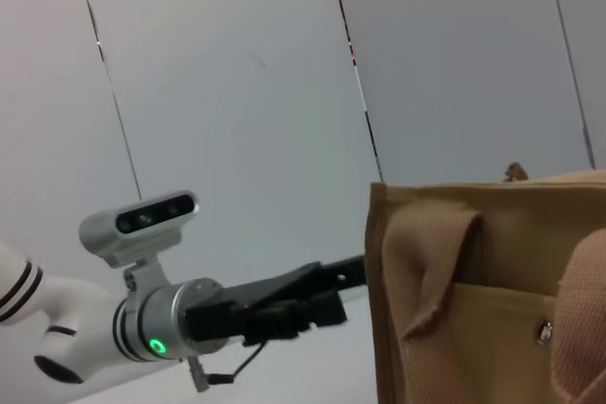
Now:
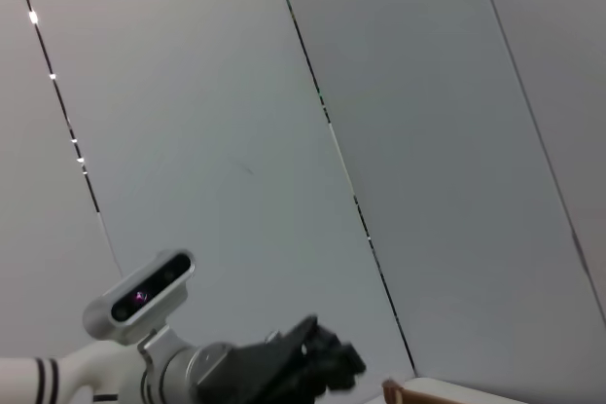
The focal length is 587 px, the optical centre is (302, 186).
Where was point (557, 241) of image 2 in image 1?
[567, 137]
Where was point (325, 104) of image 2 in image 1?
[344, 6]
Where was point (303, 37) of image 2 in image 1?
out of view
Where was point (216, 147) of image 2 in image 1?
[232, 35]
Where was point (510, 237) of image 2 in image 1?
[519, 135]
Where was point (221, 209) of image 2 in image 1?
[232, 98]
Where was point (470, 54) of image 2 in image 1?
out of view
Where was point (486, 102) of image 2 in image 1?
out of view
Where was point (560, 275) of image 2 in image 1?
[565, 172]
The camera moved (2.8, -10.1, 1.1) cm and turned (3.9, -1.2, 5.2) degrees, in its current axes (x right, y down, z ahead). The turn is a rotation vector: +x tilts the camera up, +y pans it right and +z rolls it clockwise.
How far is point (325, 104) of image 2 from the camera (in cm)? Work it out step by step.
Same point in image 1: (344, 6)
Lens distortion: small
Without the rotation = (344, 6) rotated by (-3.9, 1.2, -5.2) degrees = (341, 45)
Shift in y = 45 − 104 = -59 px
Pixels from centre = 45 − 186 = -141 px
Depth = (focal length × move down − pixels from centre × move ahead) ÷ shift = (587 × (-10.1) − (-141) × 1.1) ÷ (-59) = (-5928.7 − (-155.1)) ÷ (-59) = -5773.6 ÷ (-59) = 97.9 cm
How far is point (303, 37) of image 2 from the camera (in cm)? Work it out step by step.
Same point in image 1: out of view, so can't triangulate
Depth by eye ≈ 100.2 cm
